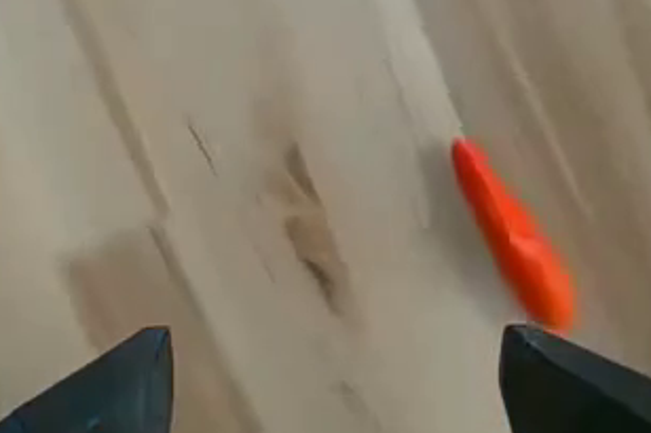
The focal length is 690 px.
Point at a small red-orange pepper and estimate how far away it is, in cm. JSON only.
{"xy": [512, 235], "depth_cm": 18.2}
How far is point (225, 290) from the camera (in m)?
0.210
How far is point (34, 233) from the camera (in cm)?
22.2
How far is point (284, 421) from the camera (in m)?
0.213
